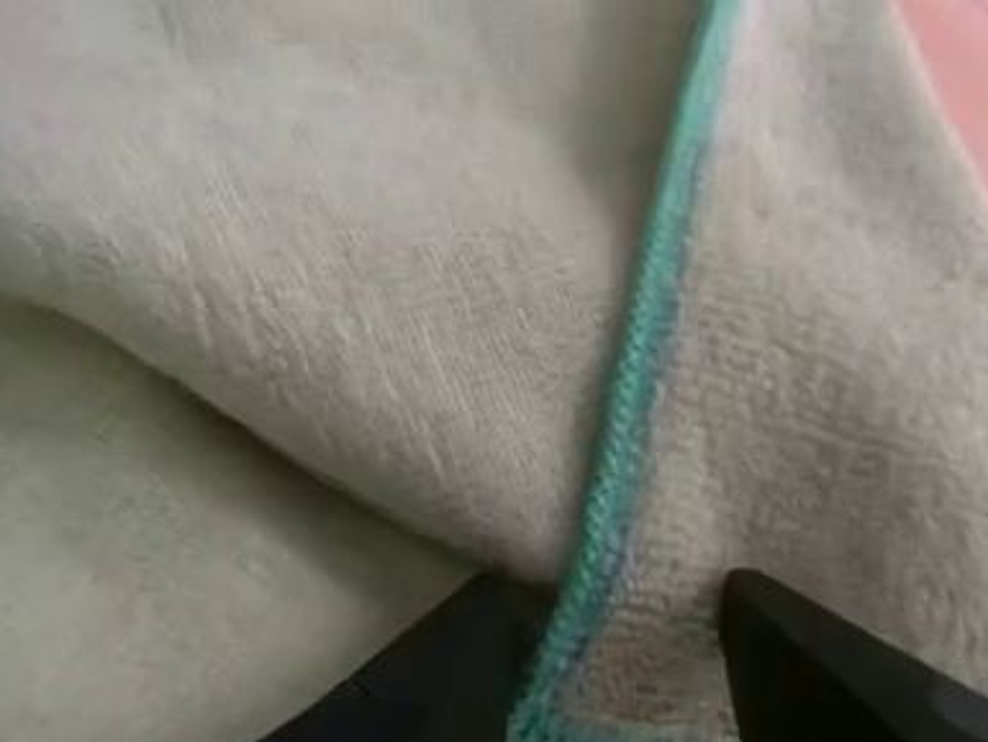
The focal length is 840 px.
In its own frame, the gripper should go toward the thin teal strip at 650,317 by 4 mm right and 34 mm up.
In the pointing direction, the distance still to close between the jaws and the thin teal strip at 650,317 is 22 mm.
